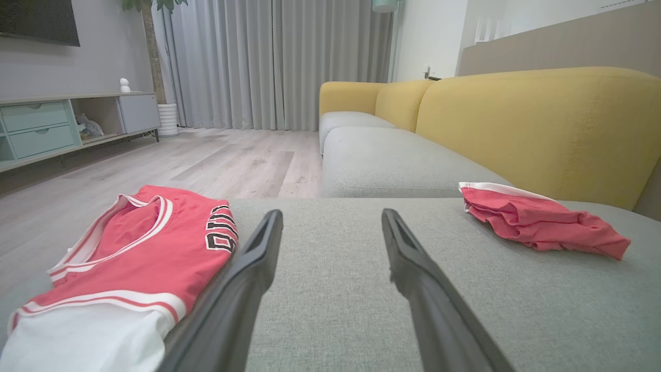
Which of these two is further from the camera: pixel (491, 69), pixel (147, 158)? Format: JSON
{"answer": "pixel (147, 158)"}

Check which of pixel (267, 109) and pixel (101, 349) is farther from the camera. Format: JSON
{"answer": "pixel (267, 109)"}

Say which is nearer to the lens: pixel (131, 201) or pixel (327, 50). Format: JSON
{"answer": "pixel (131, 201)"}

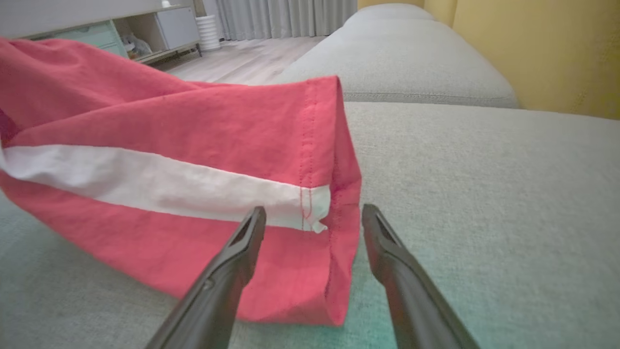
Which of these two is further from the camera: pixel (164, 63), pixel (111, 61)? Format: JSON
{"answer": "pixel (164, 63)"}

Check which of pixel (57, 318) and pixel (254, 39) is farther from the camera. Format: JSON
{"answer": "pixel (254, 39)"}

Say which is nearer to the lens: pixel (391, 24) or pixel (43, 107). Format: JSON
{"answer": "pixel (43, 107)"}

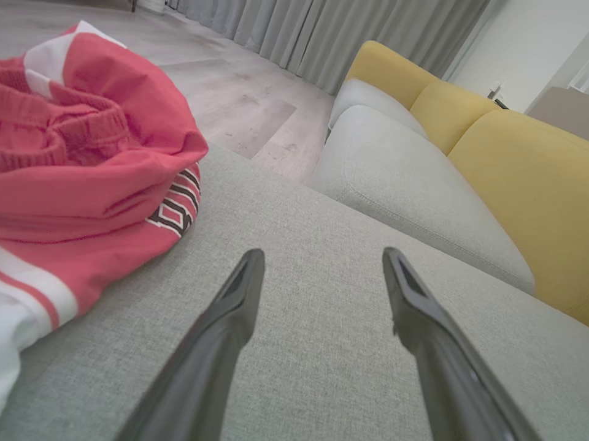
Which of these two is further from the camera: pixel (303, 136), pixel (146, 334)? Format: JSON
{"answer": "pixel (303, 136)"}

Check which of pixel (305, 57) and pixel (41, 149) is farther from the camera. Format: JSON
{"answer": "pixel (305, 57)"}

Say which is nearer to the lens: pixel (202, 294) or pixel (569, 187). Format: JSON
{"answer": "pixel (202, 294)"}

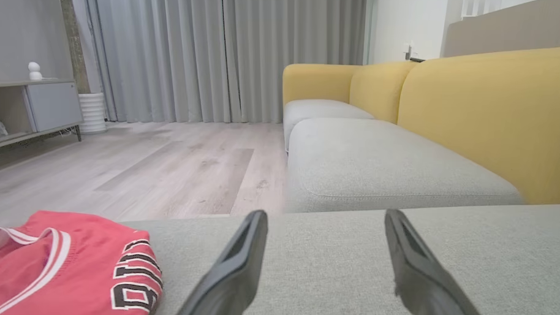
Which of these two is further from the camera: pixel (508, 130), pixel (315, 133)? Format: JSON
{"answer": "pixel (315, 133)"}

Say which is nearer to the lens: pixel (342, 78) or pixel (372, 114). Format: JSON
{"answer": "pixel (372, 114)"}

